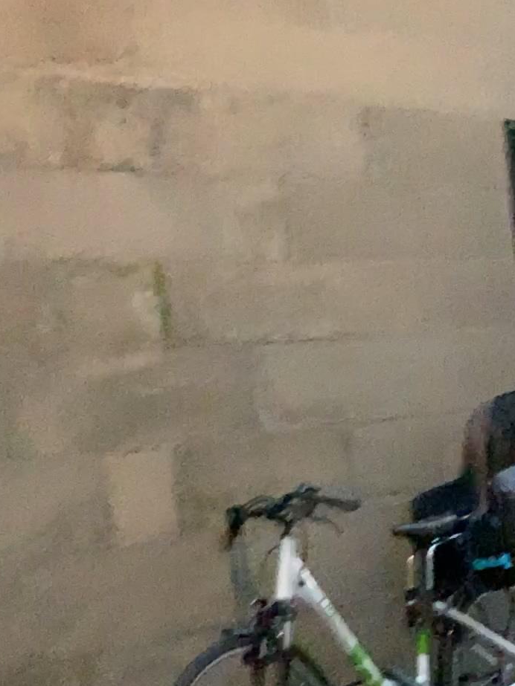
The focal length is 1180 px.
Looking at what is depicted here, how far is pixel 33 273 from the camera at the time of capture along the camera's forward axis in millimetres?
3488

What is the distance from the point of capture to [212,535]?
12.2 ft

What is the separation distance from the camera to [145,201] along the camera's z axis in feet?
12.3

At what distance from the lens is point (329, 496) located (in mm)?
3932

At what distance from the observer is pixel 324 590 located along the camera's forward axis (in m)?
3.90

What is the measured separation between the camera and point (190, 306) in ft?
12.4

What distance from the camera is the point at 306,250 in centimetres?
408

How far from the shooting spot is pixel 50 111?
3592mm

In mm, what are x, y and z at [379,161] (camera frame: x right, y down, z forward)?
(445, -654, 4335)

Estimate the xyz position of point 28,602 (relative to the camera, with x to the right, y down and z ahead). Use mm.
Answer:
(-655, 740, 3331)

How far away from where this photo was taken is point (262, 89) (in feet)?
13.4
